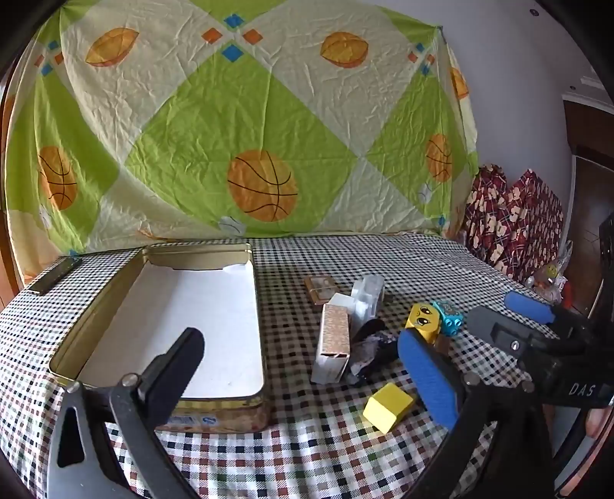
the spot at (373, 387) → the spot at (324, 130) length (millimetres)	499
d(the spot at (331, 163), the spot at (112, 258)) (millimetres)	544
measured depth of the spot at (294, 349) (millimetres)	235
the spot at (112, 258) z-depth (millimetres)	398
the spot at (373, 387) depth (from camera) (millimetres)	190
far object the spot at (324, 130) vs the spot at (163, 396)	spot at (324, 130)
